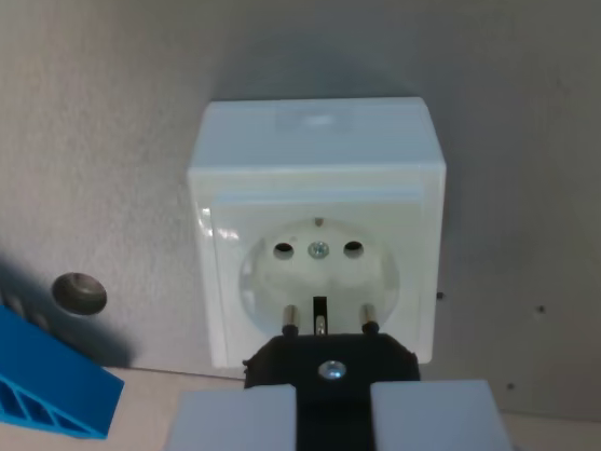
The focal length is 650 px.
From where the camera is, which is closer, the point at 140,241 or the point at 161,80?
the point at 161,80

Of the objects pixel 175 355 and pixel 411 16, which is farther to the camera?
pixel 175 355

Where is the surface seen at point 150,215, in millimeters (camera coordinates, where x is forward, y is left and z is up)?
(211, 49, 3)

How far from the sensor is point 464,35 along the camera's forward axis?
0.18m

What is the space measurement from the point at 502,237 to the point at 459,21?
7.4 cm

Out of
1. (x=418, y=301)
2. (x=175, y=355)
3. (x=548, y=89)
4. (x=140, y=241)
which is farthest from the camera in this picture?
(x=175, y=355)

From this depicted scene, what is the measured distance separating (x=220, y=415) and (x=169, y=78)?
11.3 centimetres

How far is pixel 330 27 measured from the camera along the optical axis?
17.8cm

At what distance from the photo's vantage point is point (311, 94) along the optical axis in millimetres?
188

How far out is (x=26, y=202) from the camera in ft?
0.69

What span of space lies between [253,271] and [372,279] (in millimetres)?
33

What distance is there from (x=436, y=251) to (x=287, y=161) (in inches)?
1.71

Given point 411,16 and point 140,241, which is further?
point 140,241

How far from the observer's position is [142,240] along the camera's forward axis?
0.710 ft

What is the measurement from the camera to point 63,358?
0.23 meters

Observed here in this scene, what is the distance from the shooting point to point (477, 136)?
0.635 ft

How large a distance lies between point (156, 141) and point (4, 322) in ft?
0.27

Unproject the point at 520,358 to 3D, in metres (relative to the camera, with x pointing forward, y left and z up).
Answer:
(0.238, -0.082, -0.050)

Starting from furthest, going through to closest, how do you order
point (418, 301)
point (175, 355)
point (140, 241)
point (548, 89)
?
point (175, 355) → point (140, 241) → point (548, 89) → point (418, 301)

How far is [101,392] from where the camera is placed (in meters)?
0.23

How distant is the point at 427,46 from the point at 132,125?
3.55 inches

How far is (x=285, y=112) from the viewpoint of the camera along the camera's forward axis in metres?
0.18

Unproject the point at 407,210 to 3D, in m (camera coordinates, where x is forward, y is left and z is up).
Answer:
(0.153, -0.026, 0.004)
